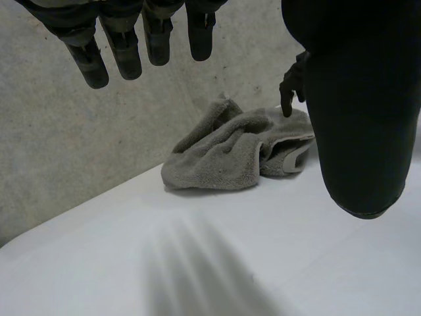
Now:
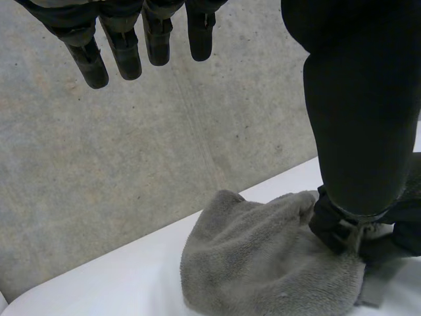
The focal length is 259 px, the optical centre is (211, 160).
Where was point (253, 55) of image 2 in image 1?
out of view
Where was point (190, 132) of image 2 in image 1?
[167, 73]
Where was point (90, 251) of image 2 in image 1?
[76, 197]
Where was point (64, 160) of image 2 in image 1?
[38, 104]
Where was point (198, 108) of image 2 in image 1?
[174, 47]
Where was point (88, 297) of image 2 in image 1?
[77, 230]
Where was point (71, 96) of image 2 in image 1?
[36, 34]
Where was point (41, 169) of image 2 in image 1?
[14, 114]
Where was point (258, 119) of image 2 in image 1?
[236, 59]
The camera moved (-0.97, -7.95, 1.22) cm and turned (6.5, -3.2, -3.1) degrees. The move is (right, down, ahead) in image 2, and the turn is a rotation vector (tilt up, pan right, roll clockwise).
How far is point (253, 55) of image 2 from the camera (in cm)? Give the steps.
Same point in image 1: out of view, so can't triangulate
Estimated depth ≈ 72.1 cm
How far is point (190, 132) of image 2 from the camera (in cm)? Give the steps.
Same point in image 1: (167, 73)
Lens distortion: small
Without the rotation = (167, 73) rotated by (-6.5, 3.2, 3.1) degrees = (187, 103)
Parallax in y = 103 − 132 = -29 px
Pixels from centre = 103 − 160 = -57 px
Depth = (focal length × move down − pixels from centre × move ahead) ÷ parallax = (259 × (-7.95) − (-57) × 1.22) ÷ (-29) = (-2059.05 − (-69.54)) ÷ (-29) = -1989.51 ÷ (-29) = 68.6 cm
